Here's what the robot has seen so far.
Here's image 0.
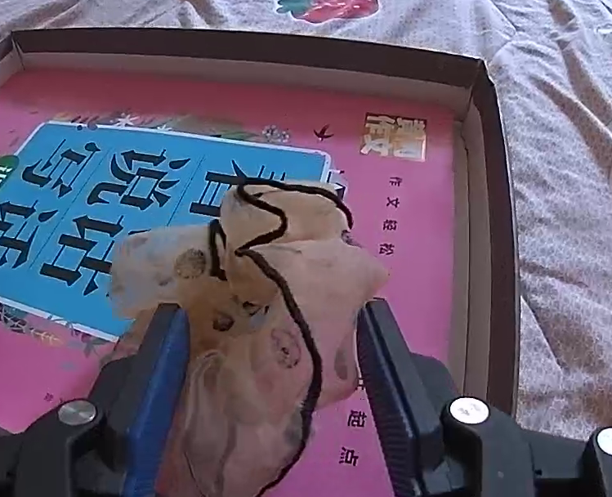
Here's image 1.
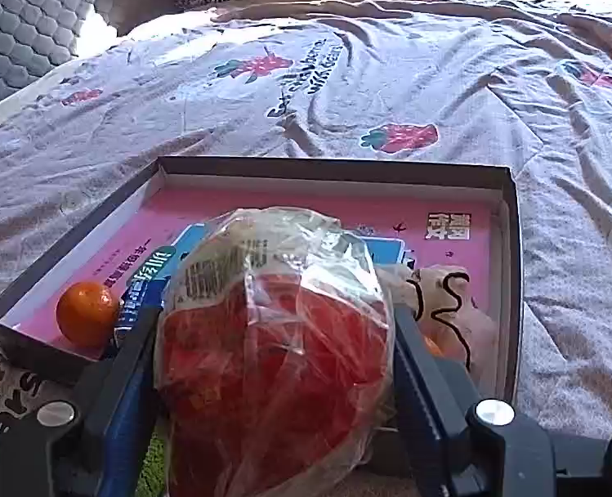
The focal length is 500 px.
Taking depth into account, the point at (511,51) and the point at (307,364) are 627 millimeters apart.
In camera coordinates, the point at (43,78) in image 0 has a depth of 281 millimeters.
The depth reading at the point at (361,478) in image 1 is 204 millimeters.
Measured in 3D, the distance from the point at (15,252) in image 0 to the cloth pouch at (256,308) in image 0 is 139 millimeters.
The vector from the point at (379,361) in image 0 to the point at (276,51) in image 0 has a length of 207 millimeters.
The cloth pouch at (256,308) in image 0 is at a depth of 117 millimeters.
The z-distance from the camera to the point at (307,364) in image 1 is 90 millimeters.
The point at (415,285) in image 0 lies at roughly 185 millimeters from the camera.
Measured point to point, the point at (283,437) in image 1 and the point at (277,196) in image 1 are 323 millimeters apart.
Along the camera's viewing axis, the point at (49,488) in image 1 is 60 millimeters out.
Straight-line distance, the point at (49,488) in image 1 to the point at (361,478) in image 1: 169 millimeters.
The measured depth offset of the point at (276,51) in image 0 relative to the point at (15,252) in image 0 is 62 millimeters.
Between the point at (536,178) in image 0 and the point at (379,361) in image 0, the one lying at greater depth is the point at (536,178) in image 0.
